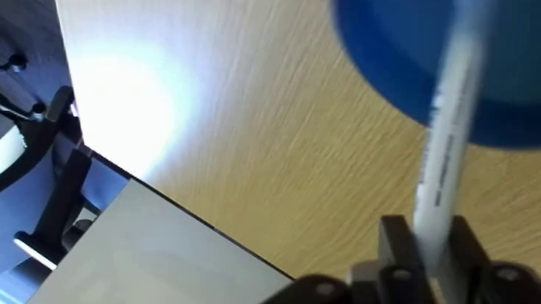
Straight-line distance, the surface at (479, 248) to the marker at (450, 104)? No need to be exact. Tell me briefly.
4 centimeters or so.
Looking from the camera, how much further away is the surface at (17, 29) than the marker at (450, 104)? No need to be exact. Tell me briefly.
That's about 223 centimeters.
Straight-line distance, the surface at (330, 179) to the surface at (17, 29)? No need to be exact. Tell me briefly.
About 232 centimeters, straight-line.
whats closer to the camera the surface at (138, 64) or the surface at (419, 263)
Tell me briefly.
The surface at (419, 263).
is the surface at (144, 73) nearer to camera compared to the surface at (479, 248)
No
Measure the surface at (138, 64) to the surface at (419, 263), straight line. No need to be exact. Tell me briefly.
It comes to 30 centimeters.
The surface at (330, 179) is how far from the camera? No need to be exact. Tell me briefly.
About 37 centimeters from the camera.
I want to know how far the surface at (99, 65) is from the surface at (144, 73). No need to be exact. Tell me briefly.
Just about 5 centimeters.
